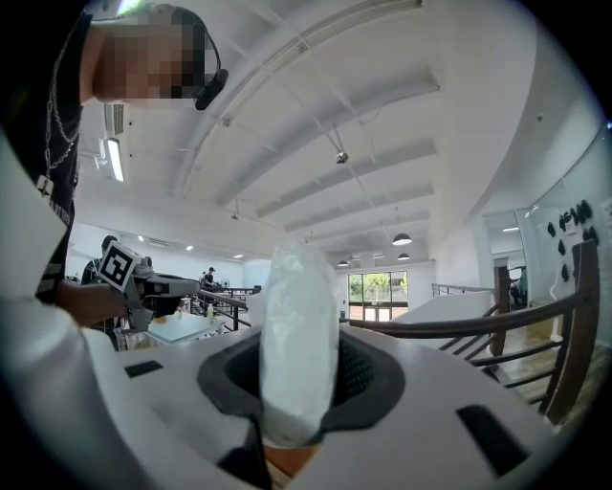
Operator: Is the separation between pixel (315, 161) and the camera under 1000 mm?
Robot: no
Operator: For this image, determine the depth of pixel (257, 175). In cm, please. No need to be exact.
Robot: 279 cm
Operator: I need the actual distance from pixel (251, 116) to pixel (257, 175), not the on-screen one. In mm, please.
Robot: 1238 mm
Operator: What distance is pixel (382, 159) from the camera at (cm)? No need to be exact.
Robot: 256 cm
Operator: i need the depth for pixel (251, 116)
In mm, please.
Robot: 1660 mm
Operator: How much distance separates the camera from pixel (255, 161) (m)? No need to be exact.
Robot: 2.59 m
